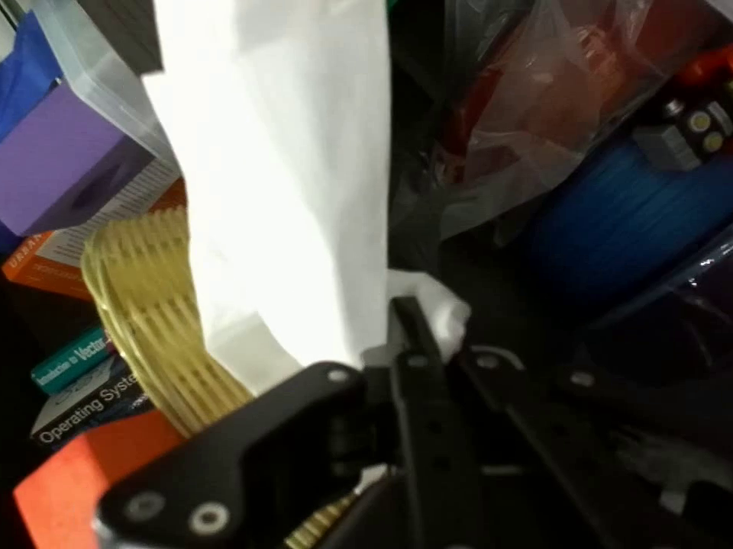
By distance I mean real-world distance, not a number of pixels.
Euclidean point (457, 81)–point (523, 28) ... 5.5cm.
Euclidean point (537, 101)–point (63, 192) ... 23.6cm.
Euclidean point (703, 364)–point (656, 68) ... 14.3cm.
